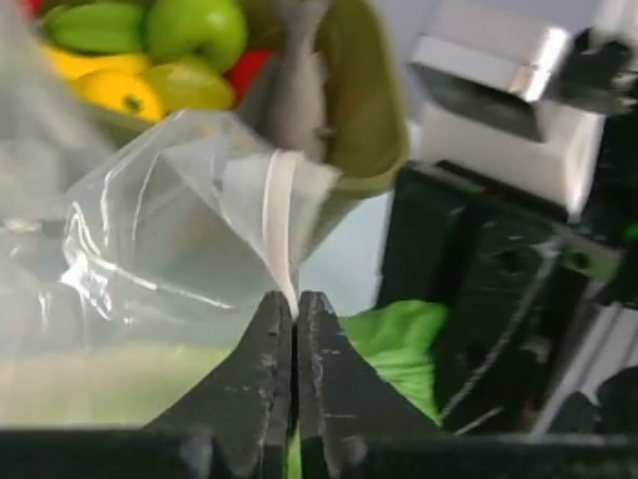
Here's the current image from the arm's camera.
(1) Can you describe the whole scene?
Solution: A dark gripper holds the edge of a clear plastic bag or sheet. Behind it is an olive-coloured container with green, yellow and red items that look like fruit and vegetables, along with a grey object. Black and silver equipment stands on the right, and there is bright green material below.
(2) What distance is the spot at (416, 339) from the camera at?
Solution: 223 millimetres
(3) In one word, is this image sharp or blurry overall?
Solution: Blurry
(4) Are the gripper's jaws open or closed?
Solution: Closed, pinching clear plastic
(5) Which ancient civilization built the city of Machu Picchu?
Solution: The Inca
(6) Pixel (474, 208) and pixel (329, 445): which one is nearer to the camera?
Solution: pixel (329, 445)
